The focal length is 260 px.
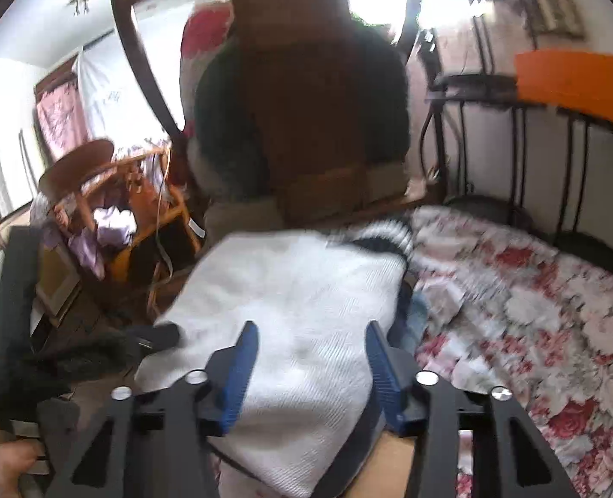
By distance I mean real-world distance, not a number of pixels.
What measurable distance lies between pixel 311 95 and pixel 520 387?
0.532m

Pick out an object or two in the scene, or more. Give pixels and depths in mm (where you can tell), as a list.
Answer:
- orange box (586,85)
- rose-print bedspread (547,312)
- white knit garment (294,312): 185 mm

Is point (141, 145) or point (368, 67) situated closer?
point (368, 67)

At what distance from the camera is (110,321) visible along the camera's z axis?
3.594ft

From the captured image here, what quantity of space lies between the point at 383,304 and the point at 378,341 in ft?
0.256

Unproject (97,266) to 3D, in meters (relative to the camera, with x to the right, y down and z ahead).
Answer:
(-0.711, 0.050, 0.686)

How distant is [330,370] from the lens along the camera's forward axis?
132mm

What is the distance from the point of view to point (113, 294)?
1083 mm

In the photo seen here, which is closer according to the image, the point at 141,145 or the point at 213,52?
the point at 213,52

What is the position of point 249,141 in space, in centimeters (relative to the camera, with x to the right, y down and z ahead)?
(-10.0, -18.8, 42.6)

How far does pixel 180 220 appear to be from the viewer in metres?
1.055

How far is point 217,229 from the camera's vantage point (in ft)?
1.699

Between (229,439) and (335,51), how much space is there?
502mm

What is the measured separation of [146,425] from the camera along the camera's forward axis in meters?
0.059

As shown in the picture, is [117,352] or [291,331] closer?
[117,352]

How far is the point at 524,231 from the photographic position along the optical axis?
59.8 centimetres

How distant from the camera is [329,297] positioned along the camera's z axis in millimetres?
186

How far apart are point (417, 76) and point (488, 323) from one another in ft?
3.385
